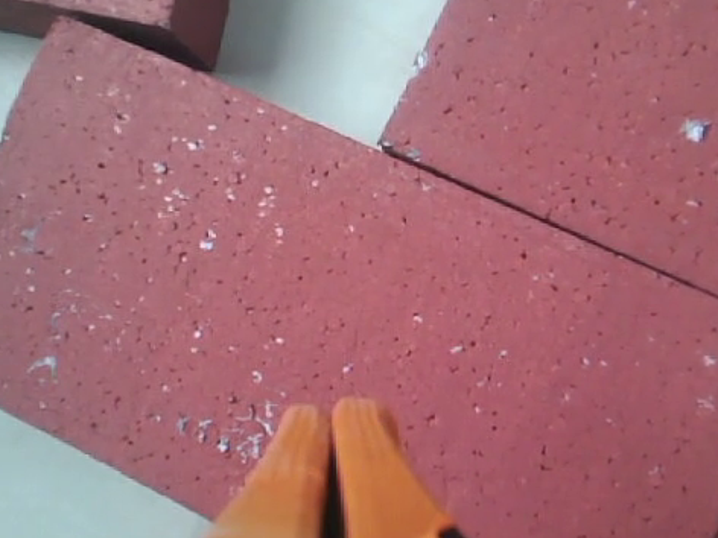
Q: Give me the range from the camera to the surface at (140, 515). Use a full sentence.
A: From where the picture was taken, the surface at (140, 515) is about 27.3 cm away.
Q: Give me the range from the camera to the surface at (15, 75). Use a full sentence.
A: From where the picture was taken, the surface at (15, 75) is about 28.2 cm away.
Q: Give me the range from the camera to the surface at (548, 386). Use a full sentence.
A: From where the picture was taken, the surface at (548, 386) is about 21.2 cm away.
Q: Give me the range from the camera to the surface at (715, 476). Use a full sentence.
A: From where the picture was taken, the surface at (715, 476) is about 20.6 cm away.
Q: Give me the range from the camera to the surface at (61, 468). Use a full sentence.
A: From where the picture was taken, the surface at (61, 468) is about 27.7 cm away.
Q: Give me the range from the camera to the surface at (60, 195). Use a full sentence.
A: From where the picture was taken, the surface at (60, 195) is about 23.1 cm away.
